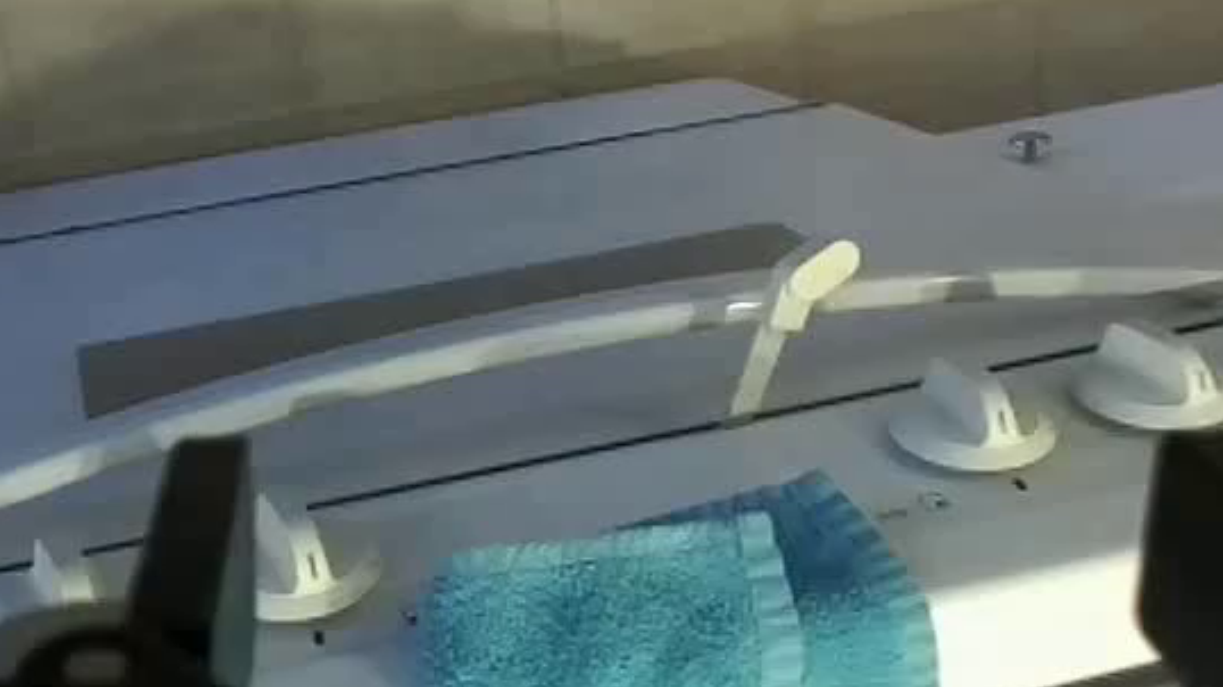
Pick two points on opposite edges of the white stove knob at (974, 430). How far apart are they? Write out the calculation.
Actual size ≈ 4.6 cm
Endpoints: (919, 390), (1022, 465)
Apparent size = √((1022 − 919)² + (465 − 390)²) = 127 px
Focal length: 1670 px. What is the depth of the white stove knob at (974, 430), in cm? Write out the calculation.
Distance from the camera = focal length × actual size ÷ apparent size = 1670 × 4.6 ÷ 127 = 60.5 cm
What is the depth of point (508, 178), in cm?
114.1
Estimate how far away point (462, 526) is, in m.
0.604
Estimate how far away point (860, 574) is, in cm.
53.8
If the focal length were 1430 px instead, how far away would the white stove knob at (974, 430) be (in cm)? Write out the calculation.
Distance from the camera = focal length × actual size ÷ apparent size = 1430 × 4.6 ÷ 127 = 51.8 cm
